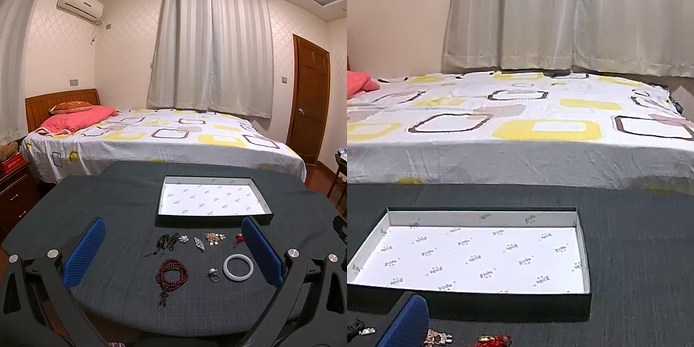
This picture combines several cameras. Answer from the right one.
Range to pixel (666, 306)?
around 39.1 cm

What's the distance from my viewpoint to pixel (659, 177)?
around 74.3 cm

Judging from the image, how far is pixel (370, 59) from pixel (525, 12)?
around 111.2 cm

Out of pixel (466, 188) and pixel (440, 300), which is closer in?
pixel (440, 300)

